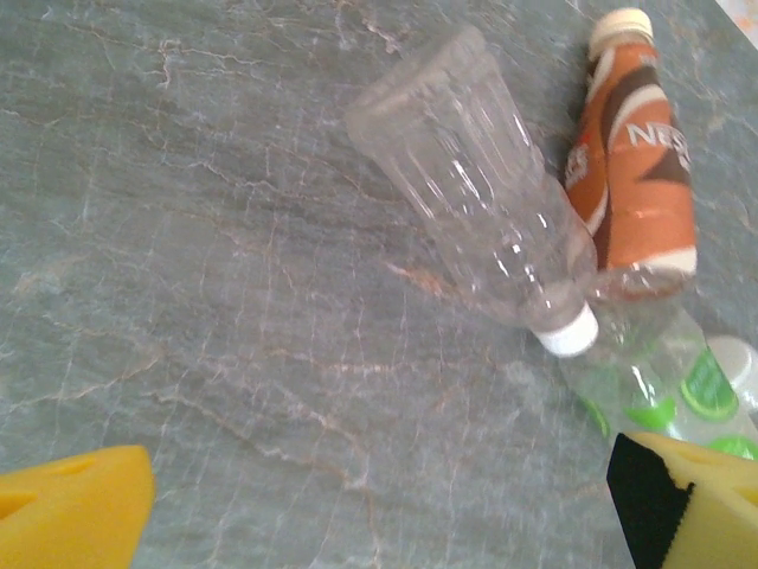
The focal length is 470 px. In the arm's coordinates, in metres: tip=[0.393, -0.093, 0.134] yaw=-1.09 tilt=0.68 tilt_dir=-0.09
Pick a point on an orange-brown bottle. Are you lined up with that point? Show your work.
Orange-brown bottle: at (634, 154)
Going straight down, the gripper lands at: (272, 392)
Gap right in the picture ≈ 0.162 m
Gap up in the picture ≈ 0.109 m
Picture right, in the arm's axes = (cos(yaw), sin(yaw)) = (cos(-1.09), sin(-1.09)) = (0.462, -0.887)
Picture up, in the arm's axes = (-sin(yaw), cos(yaw)) = (0.887, 0.462)
Move = gap right × picture right + gap up × picture up = 0.162 × (0.462, -0.887) + 0.109 × (0.887, 0.462) = (0.172, -0.093) m
New position = tip + move = (0.393, -0.093) + (0.172, -0.093) = (0.565, -0.186) m
Distance to move = √(0.172² + (-0.093)²) = 0.196 m
Lined up (within 0.02 m)? 0.196 ≥ 0.02, so no
